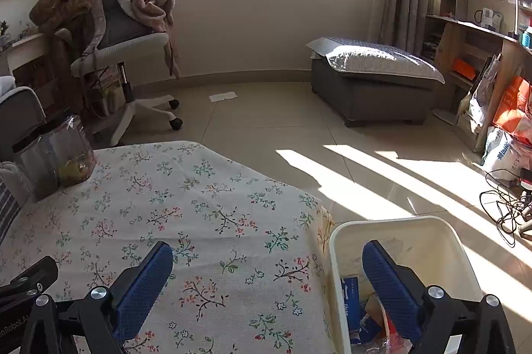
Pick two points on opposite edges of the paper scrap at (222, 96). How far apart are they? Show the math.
Actual size: about 17.1 cm
Endpoints: (209, 99), (236, 94)
Size in pixels = sqrt((236 - 209)^2 + (99 - 94)^2) = 27 px
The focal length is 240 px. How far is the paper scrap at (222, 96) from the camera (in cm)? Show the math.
Depth = focal length * actual size / size in pixels = 240 * 17.1 / 27 = 152.0 cm
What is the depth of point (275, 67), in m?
1.584
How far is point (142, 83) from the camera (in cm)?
158.8
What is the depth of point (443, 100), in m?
1.325
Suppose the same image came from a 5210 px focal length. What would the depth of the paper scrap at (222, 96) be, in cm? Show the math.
Depth = focal length * actual size / size in pixels = 5210 * 17.1 / 27 = 3299.7 cm
